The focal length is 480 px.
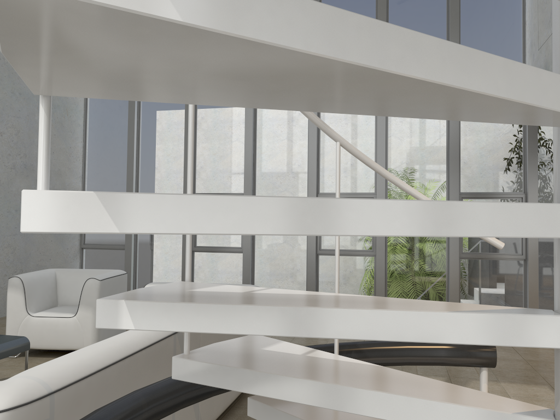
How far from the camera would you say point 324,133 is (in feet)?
21.9

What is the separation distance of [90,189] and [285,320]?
7.19m

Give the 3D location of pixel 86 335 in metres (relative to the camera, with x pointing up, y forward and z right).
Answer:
(-1.06, 4.10, -1.63)

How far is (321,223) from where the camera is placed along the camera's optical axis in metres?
0.75

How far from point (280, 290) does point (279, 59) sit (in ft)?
2.37

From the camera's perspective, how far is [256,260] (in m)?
6.84

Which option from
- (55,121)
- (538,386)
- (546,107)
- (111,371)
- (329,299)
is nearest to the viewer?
(546,107)

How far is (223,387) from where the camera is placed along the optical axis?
1229 millimetres

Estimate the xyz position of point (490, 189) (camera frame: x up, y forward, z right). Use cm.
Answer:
(26, 617, 268)

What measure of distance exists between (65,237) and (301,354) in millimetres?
6583

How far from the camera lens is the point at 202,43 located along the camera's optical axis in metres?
0.50

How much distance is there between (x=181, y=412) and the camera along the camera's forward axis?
7.26 ft

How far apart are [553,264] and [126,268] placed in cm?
576

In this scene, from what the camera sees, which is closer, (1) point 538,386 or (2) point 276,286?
(1) point 538,386

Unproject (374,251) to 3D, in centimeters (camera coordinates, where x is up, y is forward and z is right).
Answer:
(-56, 643, 125)

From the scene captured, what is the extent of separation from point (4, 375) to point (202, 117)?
4.42m

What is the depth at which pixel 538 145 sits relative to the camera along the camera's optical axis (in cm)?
606

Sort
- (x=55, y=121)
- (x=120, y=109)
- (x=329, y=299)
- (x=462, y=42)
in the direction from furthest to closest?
(x=120, y=109)
(x=55, y=121)
(x=462, y=42)
(x=329, y=299)

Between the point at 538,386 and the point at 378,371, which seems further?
the point at 538,386

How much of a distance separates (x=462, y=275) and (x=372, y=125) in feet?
7.47

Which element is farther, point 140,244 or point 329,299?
point 140,244

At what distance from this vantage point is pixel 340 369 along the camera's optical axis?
3.95ft

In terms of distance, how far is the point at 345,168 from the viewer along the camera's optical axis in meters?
6.60
